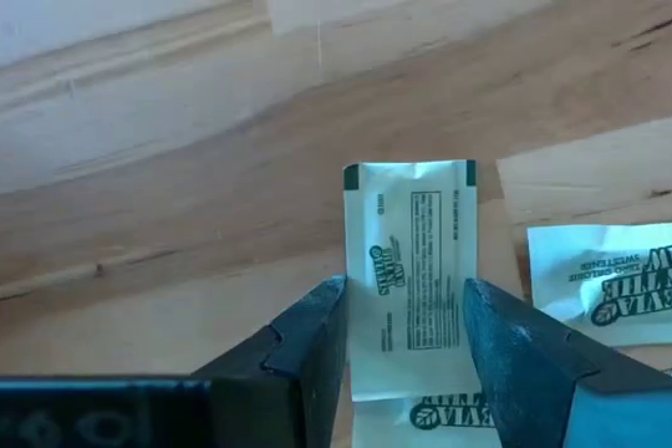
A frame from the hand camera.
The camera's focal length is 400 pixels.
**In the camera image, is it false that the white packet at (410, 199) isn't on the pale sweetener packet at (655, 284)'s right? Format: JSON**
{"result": "no"}

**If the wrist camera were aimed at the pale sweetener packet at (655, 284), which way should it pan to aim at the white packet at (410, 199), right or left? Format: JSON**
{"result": "left"}

